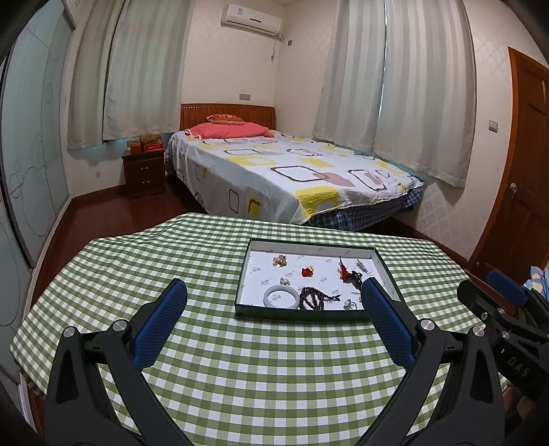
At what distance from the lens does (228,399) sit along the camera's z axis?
20.4 centimetres

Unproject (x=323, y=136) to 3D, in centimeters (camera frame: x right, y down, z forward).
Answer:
(53.2, -94.1, 217.2)

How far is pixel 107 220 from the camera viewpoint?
1445 mm

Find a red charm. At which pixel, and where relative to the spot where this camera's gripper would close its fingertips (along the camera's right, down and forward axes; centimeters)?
(307, 272), offset (7.2, 7.7, 32.1)

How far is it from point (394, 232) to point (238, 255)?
1.61m

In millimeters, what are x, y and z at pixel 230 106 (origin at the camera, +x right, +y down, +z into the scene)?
(-572, -1466, 2369)

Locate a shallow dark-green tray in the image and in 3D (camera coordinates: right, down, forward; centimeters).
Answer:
[302,314], at (4.7, 15.8, 33.3)

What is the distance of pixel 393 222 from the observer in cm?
178.4

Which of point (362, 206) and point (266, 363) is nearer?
point (266, 363)

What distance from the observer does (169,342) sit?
269 mm

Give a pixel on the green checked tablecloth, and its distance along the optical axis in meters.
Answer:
(240, 360), 0.265 meters

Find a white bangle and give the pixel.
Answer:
(280, 297)

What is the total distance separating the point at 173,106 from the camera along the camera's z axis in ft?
6.18

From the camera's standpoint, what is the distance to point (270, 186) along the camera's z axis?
0.79 metres

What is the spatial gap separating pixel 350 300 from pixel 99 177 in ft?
8.61

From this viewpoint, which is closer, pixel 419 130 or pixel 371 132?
pixel 419 130

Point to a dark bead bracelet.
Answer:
(312, 298)

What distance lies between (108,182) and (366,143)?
9.188ft

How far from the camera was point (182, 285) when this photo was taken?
10.3cm

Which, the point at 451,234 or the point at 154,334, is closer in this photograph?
the point at 154,334

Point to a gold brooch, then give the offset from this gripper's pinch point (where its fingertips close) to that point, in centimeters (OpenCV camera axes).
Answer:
[280, 261], offset (1.2, 5.7, 35.0)

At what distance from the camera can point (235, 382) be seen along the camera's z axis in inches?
9.07

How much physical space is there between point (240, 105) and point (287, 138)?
815mm
